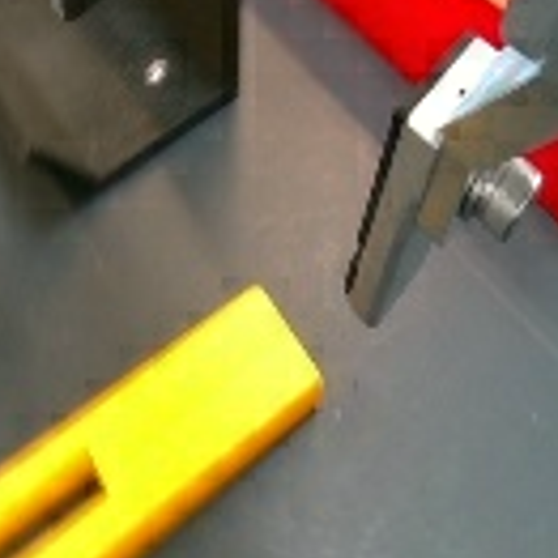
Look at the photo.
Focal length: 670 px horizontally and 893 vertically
Pixel [342, 406] is how far from the camera?
242 mm

how far away is pixel [470, 347] from the camera in this shot
259 mm

At which pixel can you see a yellow bar, and how far away, in mm?
[87, 509], 213 mm

